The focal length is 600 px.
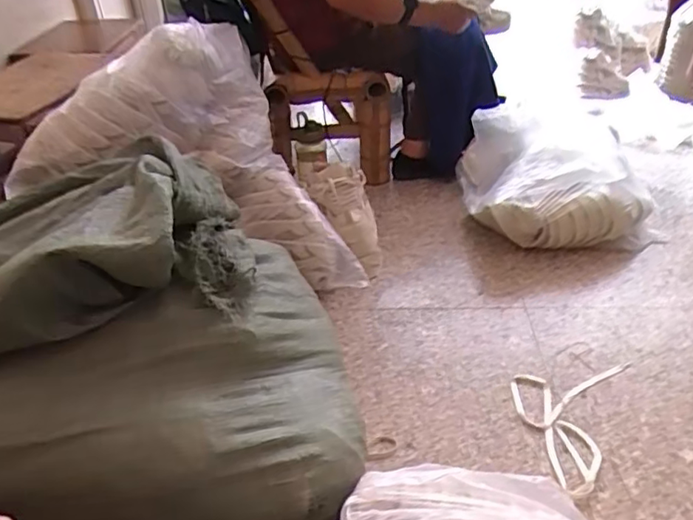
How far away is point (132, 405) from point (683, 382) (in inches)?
36.69

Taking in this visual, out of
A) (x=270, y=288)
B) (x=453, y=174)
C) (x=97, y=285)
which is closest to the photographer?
(x=97, y=285)

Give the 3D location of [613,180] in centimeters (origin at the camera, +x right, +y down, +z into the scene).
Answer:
(62.7, -18.7, 139.8)

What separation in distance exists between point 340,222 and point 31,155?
0.62 meters

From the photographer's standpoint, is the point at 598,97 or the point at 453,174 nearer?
the point at 453,174

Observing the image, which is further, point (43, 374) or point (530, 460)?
point (530, 460)

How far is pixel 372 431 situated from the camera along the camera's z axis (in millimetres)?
996

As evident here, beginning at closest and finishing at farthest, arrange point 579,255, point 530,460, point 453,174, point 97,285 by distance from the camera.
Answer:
point 97,285, point 530,460, point 579,255, point 453,174

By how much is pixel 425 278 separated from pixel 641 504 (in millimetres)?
612

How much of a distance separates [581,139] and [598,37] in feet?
3.13

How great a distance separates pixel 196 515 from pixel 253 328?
23.7cm

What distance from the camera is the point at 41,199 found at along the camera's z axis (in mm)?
827

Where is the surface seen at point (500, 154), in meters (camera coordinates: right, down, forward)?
(0.399, -0.273, 1.544)

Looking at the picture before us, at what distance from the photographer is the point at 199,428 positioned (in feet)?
2.33

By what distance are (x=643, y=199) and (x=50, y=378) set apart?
4.296 ft

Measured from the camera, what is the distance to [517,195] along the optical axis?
4.466 feet

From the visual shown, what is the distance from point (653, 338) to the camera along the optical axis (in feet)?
3.81

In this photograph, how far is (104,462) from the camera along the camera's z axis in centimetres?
68.1

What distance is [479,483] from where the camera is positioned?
2.532ft

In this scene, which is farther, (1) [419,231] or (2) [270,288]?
(1) [419,231]

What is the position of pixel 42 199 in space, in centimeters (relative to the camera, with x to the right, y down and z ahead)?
(-42.3, -8.5, 82.8)

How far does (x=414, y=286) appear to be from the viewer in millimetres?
1313

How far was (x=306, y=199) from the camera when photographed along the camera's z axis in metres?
1.18
